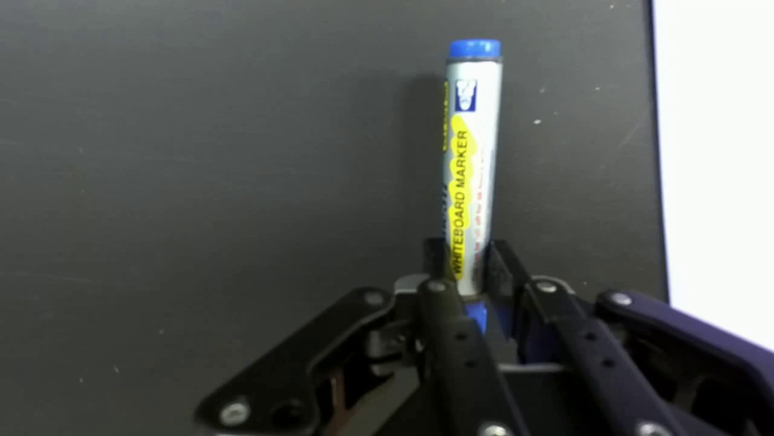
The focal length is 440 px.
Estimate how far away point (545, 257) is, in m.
0.215
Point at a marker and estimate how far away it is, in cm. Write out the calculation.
Pixel: (474, 62)
Edge pixels: (443, 166), (494, 168)
Apparent size = √((494 - 443)² + (168 - 166)²) = 51 px
Real size ≈ 1.7 cm
Depth = focal length · real size / apparent size = 440 · 1.7 / 51 = 14.7 cm
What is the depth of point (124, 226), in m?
0.192
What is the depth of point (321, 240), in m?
0.202
